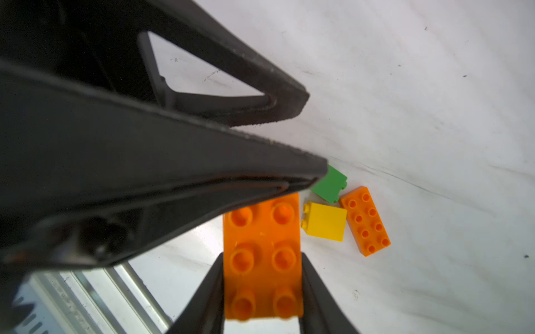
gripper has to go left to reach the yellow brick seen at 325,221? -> No.
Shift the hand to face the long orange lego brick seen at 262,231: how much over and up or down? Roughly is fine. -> The move is 0 mm to the left and 27 mm up.
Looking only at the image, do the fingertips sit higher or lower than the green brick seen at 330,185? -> The fingertips are lower in the image.
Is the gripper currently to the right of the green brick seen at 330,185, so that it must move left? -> No.
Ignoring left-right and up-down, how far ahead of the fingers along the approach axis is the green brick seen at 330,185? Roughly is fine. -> About 102 mm, forward only.
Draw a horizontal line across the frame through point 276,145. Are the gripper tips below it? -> Yes.
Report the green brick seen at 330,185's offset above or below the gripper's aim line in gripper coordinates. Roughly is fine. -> In the tool frame, the vertical correction needed to align with the green brick seen at 330,185 is 21 mm down.
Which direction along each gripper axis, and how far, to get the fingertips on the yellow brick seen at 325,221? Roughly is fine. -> The hand-frame displacement from the fingertips to the yellow brick seen at 325,221 is 65 mm to the right, 52 mm down and 85 mm forward.
